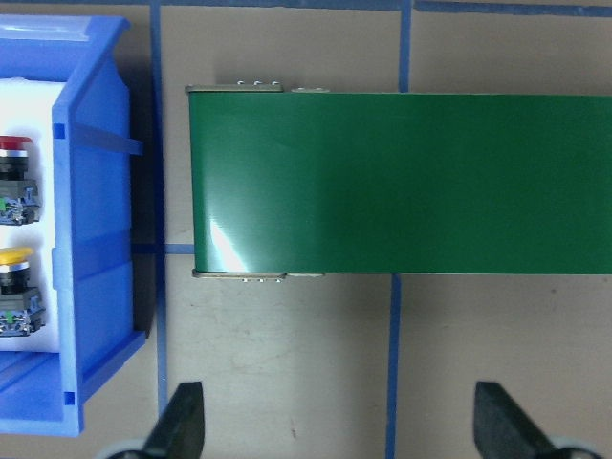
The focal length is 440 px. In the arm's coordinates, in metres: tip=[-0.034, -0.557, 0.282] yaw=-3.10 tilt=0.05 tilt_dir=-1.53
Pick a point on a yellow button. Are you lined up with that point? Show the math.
Yellow button: at (11, 255)
Going straight down, the gripper lands at: (323, 270)
Gap right in the picture ≈ -0.279 m
Gap up in the picture ≈ 0.028 m
Picture right, in the arm's axes = (cos(yaw), sin(yaw)) = (cos(-3.10), sin(-3.10)) = (-0.999, -0.042)
Picture up, in the arm's axes = (-sin(yaw), cos(yaw)) = (0.042, -0.999)
Move = gap right × picture right + gap up × picture up = -0.279 × (-0.999, -0.042) + 0.028 × (0.042, -0.999) = (0.280, -0.016) m
Target = tip + move = (-0.034, -0.557) + (0.280, -0.016) = (0.246, -0.573) m
Distance to move = √(0.280² + (-0.016)²) = 0.280 m
Lined up (within 0.02 m)? 0.280 ≥ 0.02, so no
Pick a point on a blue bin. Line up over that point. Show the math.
Blue bin: at (45, 386)
Going straight down, the gripper lands at: (323, 270)
Gap right in the picture ≈ -0.235 m
Gap up in the picture ≈ -0.079 m
Picture right, in the arm's axes = (cos(yaw), sin(yaw)) = (cos(-3.10), sin(-3.10)) = (-0.999, -0.042)
Picture up, in the arm's axes = (-sin(yaw), cos(yaw)) = (0.042, -0.999)
Move = gap right × picture right + gap up × picture up = -0.235 × (-0.999, -0.042) + (-0.079) × (0.042, -0.999) = (0.231, 0.089) m
Target = tip + move = (-0.034, -0.557) + (0.231, 0.089) = (0.197, -0.468) m
Distance to move = √(0.231² + 0.089²) = 0.248 m
Lined up to begin with (within 0.02 m)? 0.248 ≥ 0.02, so no
